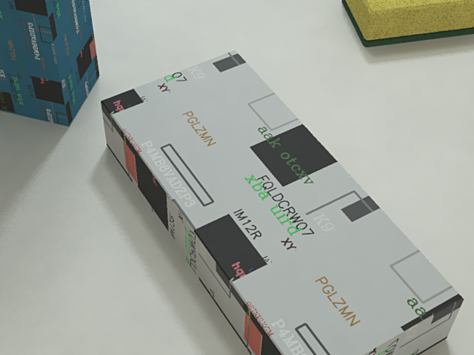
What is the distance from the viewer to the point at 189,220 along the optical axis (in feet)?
1.470

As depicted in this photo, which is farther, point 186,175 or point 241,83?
point 241,83

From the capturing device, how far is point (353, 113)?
56.8 cm

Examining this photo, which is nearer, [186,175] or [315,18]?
[186,175]

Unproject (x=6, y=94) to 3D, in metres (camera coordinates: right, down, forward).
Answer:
(-0.156, -0.056, 0.544)

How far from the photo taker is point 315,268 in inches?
16.89

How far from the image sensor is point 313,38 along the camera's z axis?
62.1 centimetres

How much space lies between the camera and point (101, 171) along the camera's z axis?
1.727 feet

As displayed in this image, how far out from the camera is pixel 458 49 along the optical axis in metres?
0.617

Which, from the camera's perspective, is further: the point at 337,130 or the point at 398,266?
the point at 337,130

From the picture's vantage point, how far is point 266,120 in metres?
0.501

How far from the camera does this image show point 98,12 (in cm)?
63.4

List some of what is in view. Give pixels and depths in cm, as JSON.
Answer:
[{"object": "box", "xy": [274, 219], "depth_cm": 45.0}]

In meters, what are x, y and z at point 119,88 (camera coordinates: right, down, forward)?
(-0.084, -0.064, 0.578)

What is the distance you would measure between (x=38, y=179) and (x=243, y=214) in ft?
0.491

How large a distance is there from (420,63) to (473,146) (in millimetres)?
88

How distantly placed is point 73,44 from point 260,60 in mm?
146

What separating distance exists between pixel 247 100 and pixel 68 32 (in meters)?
0.122
